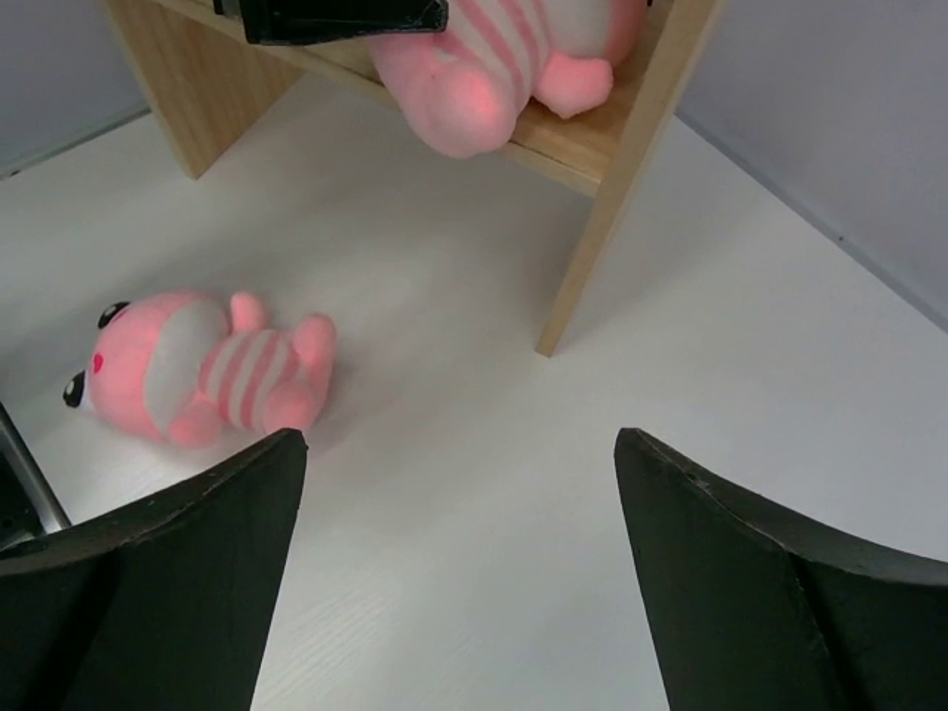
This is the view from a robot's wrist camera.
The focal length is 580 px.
far object the pink pig near (x=175, y=371) vs the shelf board near (x=571, y=151) - The pink pig
the pink pig near (x=175, y=371) longest visible dimension - 16.7 cm
direct distance the pink pig near (x=175, y=371)–the shelf board near (x=571, y=151) - 30.1 cm
